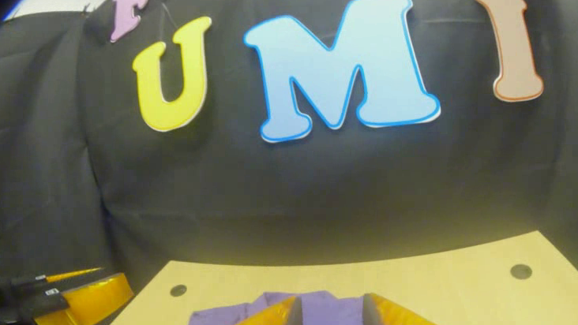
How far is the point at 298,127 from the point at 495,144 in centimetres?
42.6

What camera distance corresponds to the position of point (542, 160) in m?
0.374

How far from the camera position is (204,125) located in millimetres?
573

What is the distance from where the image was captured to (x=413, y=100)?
1.409ft

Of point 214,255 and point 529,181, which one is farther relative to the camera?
point 214,255

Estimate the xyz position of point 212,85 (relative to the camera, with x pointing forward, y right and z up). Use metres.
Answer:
(0.549, -0.181, 0.203)

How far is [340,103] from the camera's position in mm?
468

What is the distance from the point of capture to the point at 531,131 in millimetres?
372

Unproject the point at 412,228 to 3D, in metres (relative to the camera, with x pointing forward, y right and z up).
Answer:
(0.508, 0.278, -0.169)

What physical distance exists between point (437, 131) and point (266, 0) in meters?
0.506

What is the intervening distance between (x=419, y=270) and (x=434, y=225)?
0.127 m

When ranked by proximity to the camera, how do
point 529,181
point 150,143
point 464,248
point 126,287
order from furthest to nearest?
point 126,287 → point 150,143 → point 464,248 → point 529,181

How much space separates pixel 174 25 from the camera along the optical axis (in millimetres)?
543

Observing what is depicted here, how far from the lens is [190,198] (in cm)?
64.1

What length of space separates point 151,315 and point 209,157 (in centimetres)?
49.7

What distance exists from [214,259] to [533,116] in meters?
0.961

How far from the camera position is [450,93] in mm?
411

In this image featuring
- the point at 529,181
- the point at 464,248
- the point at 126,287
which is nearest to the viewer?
the point at 529,181

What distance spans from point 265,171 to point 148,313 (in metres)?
0.535

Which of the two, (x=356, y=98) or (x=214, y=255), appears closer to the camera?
(x=356, y=98)

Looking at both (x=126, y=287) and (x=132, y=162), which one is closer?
(x=132, y=162)

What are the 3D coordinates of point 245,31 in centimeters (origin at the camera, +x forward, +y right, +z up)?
(50.3, -11.1, 33.9)

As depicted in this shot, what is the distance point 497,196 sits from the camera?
433 mm
